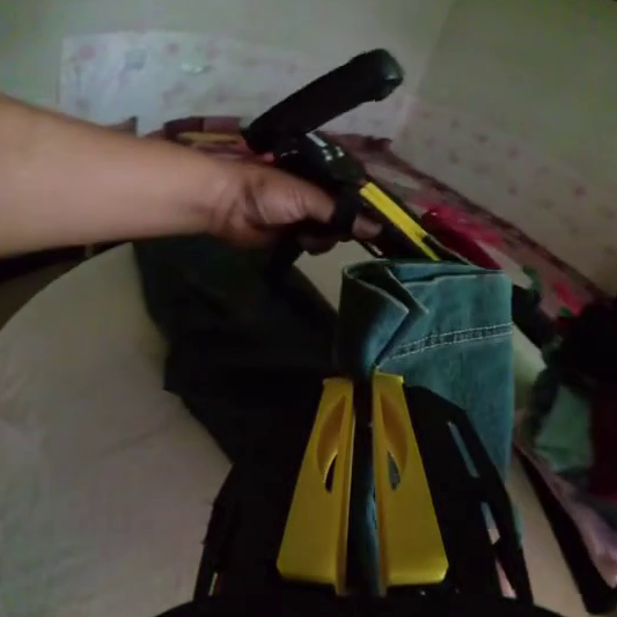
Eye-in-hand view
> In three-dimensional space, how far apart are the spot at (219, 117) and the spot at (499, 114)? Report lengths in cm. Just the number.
234
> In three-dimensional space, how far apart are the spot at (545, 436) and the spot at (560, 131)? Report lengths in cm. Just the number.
298
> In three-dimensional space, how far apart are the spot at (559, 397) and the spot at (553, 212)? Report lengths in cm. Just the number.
276
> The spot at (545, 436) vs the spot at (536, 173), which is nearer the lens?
spot at (545, 436)
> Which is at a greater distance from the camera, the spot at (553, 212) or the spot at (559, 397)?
spot at (553, 212)
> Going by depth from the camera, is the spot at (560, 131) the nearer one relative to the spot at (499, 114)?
yes
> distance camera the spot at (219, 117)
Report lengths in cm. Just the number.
217
